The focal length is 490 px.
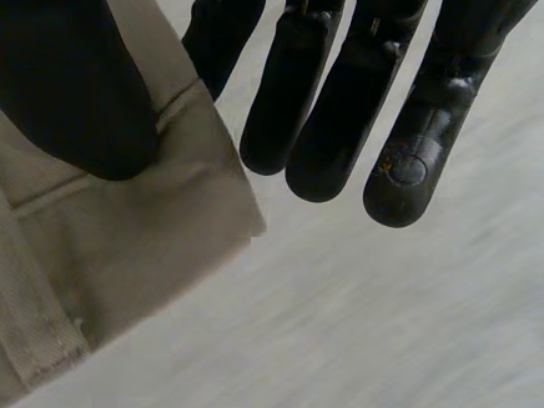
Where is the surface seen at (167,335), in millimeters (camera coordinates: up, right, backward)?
(-139, -111, -515)

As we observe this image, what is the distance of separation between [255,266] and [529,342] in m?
0.301

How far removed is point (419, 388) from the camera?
1.687 ft

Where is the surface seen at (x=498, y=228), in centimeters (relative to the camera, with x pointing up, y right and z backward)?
(-2.8, 24.8, -55.2)

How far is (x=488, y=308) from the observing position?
21.01 inches

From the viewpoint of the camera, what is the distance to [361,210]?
0.549m

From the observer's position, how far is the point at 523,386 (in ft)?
1.704

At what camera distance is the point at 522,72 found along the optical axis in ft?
1.936

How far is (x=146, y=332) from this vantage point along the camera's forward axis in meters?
0.514

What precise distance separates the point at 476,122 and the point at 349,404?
13.54 inches

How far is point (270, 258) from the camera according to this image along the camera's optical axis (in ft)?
1.753

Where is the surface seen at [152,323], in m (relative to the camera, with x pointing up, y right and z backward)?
(-0.128, -0.127, -0.515)

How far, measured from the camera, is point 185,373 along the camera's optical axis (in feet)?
1.665

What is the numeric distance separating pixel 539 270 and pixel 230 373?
35.2cm

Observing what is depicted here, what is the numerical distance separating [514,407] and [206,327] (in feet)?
1.085

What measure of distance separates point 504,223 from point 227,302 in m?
0.316

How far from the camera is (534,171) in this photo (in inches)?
22.31

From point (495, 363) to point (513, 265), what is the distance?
10.7cm
